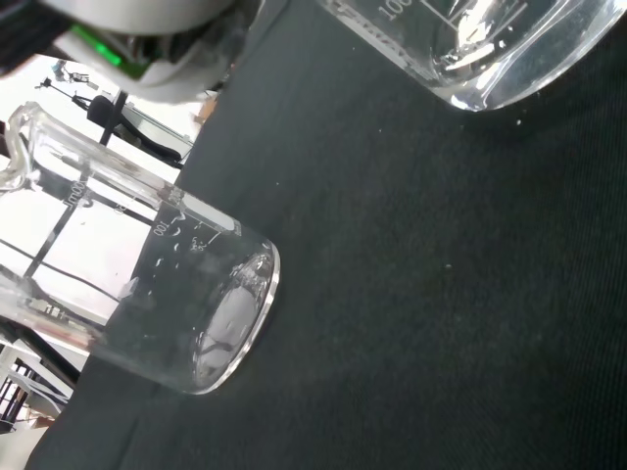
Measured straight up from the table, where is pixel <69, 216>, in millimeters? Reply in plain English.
Measured up from the table, pixel <69, 216> is at 70 mm.

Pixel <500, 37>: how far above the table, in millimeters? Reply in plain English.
Measured up from the table, pixel <500, 37> is at 16 mm.

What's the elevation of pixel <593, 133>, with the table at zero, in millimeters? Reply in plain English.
Pixel <593, 133> is 0 mm above the table.

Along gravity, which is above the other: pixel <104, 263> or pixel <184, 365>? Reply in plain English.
Of pixel <104, 263> and pixel <184, 365>, pixel <104, 263> is higher.

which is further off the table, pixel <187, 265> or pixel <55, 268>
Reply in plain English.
The one that's higher is pixel <55, 268>.

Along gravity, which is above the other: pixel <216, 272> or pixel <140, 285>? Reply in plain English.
The one that's higher is pixel <140, 285>.

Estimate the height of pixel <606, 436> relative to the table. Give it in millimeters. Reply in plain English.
Relative to the table, the height of pixel <606, 436> is 0 mm.

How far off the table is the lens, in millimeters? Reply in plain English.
The camera is 72 mm above the table.

